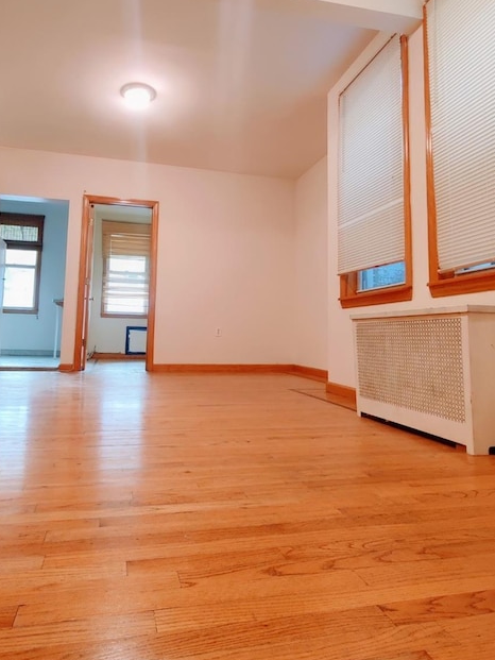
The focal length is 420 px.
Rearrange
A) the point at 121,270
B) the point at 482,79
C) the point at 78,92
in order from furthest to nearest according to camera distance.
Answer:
the point at 121,270 > the point at 78,92 > the point at 482,79

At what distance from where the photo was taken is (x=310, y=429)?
2.16 m

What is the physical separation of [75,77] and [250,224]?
2735 mm

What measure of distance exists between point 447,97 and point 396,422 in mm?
1761

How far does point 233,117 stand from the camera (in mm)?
3948

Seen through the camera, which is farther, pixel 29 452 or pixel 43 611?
pixel 29 452

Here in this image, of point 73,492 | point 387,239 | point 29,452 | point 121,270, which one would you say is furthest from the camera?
point 121,270

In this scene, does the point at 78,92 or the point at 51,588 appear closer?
the point at 51,588

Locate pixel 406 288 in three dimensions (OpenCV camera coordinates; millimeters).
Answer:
(954, -263, 2602)

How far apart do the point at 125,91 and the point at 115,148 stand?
1257 mm

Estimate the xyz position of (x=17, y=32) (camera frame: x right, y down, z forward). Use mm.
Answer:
(-1649, -2136, 2695)

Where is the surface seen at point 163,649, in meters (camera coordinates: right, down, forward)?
(-0.12, 0.45, 0.63)

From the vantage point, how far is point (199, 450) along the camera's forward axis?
1695 mm

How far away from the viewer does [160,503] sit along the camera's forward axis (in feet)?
3.81

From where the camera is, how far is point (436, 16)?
2356mm

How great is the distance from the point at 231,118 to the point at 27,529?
396cm

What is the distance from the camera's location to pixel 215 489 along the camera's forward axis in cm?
128

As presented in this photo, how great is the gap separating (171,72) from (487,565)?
3.62m

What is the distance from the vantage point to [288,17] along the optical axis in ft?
8.57

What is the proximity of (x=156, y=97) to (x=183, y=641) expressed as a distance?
3967 mm

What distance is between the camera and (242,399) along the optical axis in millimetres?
3083

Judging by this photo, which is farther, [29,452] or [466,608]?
[29,452]

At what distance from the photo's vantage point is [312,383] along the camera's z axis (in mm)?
4420
